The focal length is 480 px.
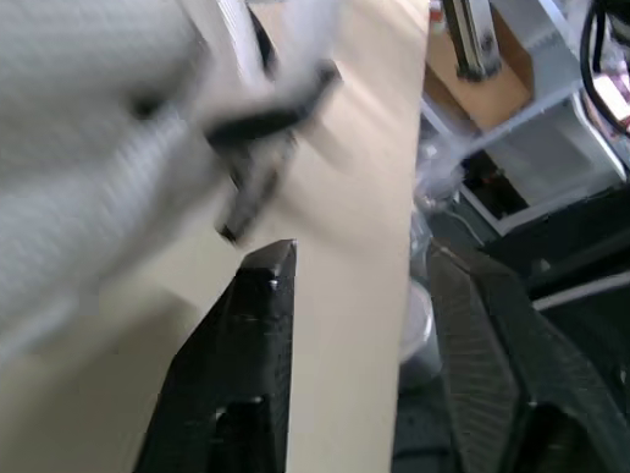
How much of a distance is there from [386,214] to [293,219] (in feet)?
0.170

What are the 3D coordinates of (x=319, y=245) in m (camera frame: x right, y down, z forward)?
(0.001, 0.003, 0.153)

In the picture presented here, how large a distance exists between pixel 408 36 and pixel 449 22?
142 millimetres

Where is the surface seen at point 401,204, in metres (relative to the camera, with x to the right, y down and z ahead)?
(0.036, -0.013, 0.200)

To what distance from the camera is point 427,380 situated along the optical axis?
342mm

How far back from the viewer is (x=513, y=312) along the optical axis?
69mm

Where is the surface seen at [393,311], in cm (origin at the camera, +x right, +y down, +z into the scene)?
(2.7, 2.5, 16.3)

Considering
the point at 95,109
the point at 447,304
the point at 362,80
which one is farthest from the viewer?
the point at 362,80

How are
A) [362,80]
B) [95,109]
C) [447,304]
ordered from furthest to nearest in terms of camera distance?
[362,80]
[447,304]
[95,109]

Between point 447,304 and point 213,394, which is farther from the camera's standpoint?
point 447,304

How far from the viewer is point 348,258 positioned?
0.160 m

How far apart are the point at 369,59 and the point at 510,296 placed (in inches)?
7.67

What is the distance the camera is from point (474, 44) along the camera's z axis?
15.9 centimetres

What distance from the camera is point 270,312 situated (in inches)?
2.75

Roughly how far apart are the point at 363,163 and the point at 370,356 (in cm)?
8.2

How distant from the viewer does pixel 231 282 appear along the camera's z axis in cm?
7.4

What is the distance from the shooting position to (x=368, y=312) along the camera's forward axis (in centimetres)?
15.3

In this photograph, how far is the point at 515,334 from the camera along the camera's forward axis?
0.215 feet

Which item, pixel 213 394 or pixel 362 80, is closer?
pixel 213 394

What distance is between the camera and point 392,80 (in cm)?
24.7

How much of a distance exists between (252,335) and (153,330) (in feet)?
0.137

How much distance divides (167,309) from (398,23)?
0.814 ft
